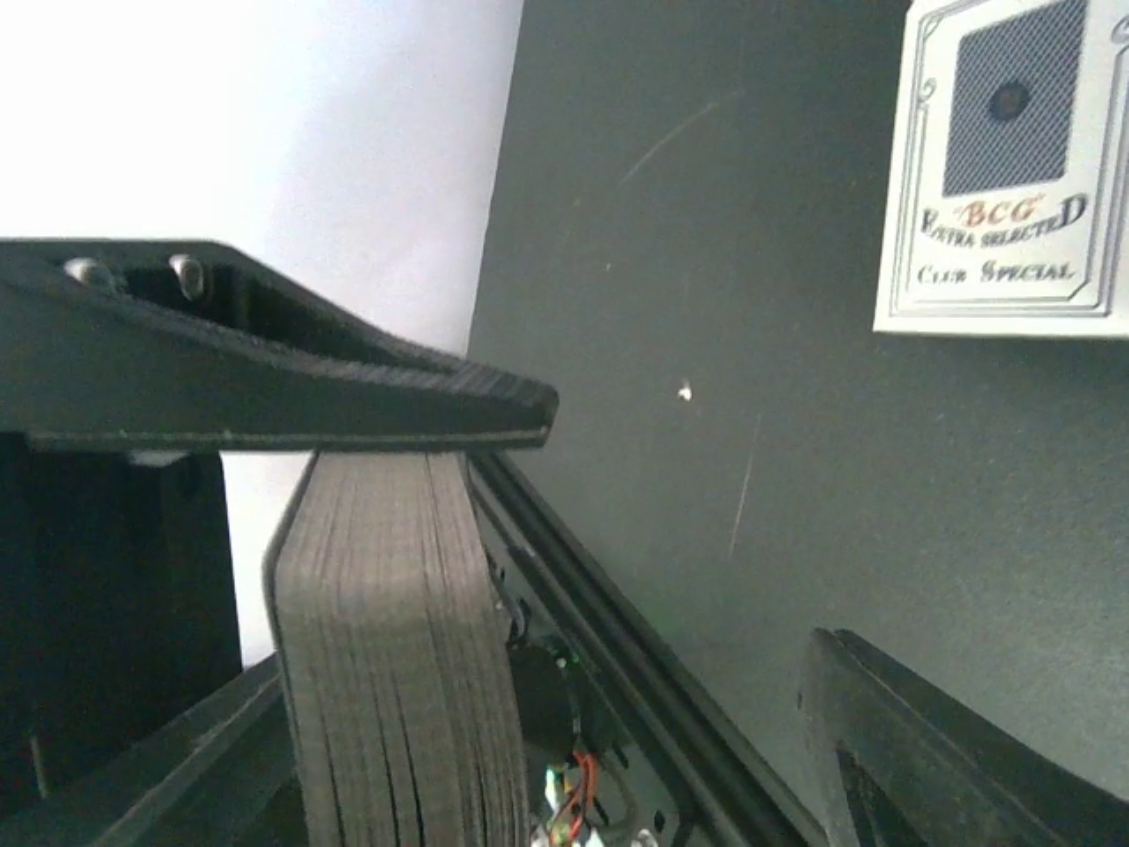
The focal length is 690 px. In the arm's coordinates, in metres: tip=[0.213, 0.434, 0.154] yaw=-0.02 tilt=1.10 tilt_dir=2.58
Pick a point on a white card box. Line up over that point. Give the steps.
White card box: at (1006, 168)
Where the gripper would land: (1090, 568)
Gap right in the image ~ -0.007 m
Gap up in the image ~ 0.097 m
Image right, in the arm's axes = (cos(yaw), sin(yaw)) = (cos(-0.02), sin(-0.02)) = (1.000, -0.020)
Image up, in the arm's axes = (-sin(yaw), cos(yaw)) = (0.020, 1.000)
Move = gap right * image right + gap up * image up = -0.007 * (1.000, -0.020) + 0.097 * (0.020, 1.000) = (-0.005, 0.097) m
New position = tip + move = (0.213, 0.434) + (-0.005, 0.097) = (0.208, 0.531) m
Distance to move = sqrt((-0.005)**2 + 0.097**2) = 0.097 m
Lined up to begin with (within 0.02 m)? 0.097 >= 0.02, so no
